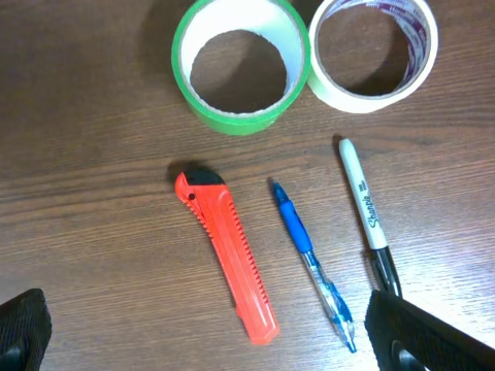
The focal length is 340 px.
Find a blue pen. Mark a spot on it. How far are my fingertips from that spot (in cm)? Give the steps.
Where the fingertips would meet: at (209, 307), depth ~ 9.5 cm
Blue pen: at (335, 307), depth ~ 25.6 cm
Ahead = object depth - fingertip depth = 25.6 - 9.5 = 16.1 cm
Right of the fingertips ~ 9.6 cm
Down from the fingertips ~ 6.0 cm
Straight-line distance = sqrt(ahead**2 + right**2 + down**2) = sqrt(16.1**2 + 9.6**2 + 6.0**2) = 19.7 cm
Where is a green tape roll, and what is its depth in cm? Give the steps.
Location: (267, 17)
Edges: (172, 67), (309, 67)
Size in pixels = 309 - 172 = 137 px
Actual size ~ 8.8 cm
Distance from the camera = focal length * actual size / size in pixels = 340 * 8.8 / 137 = 21.8 cm
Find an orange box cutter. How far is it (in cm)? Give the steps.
Location: (203, 191)
Edges: (192, 170), (275, 335)
Size in pixels = sqrt((275 - 192)**2 + (335 - 170)**2) = 185 px
Actual size ~ 14.3 cm
Distance from the camera = focal length * actual size / size in pixels = 340 * 14.3 / 185 = 26.3 cm
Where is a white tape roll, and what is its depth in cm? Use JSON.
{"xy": [421, 47], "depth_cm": 24.0}
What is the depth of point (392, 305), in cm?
8.4
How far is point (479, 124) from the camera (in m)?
0.255
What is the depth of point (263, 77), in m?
0.263
